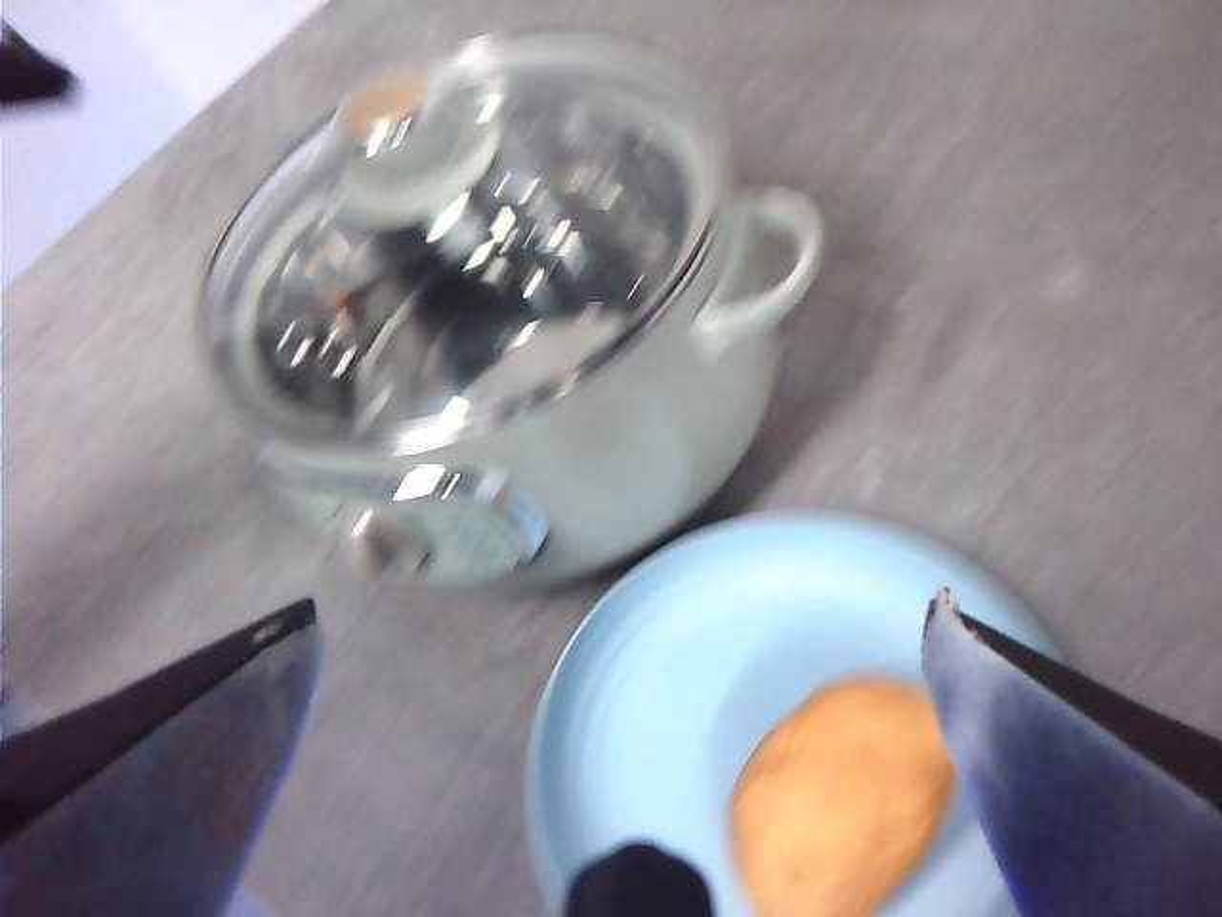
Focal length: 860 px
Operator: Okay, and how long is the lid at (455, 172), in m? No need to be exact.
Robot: 0.23 m
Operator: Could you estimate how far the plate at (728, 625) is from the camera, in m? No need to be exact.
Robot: 0.37 m
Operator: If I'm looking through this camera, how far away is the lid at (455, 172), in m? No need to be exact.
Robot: 0.34 m
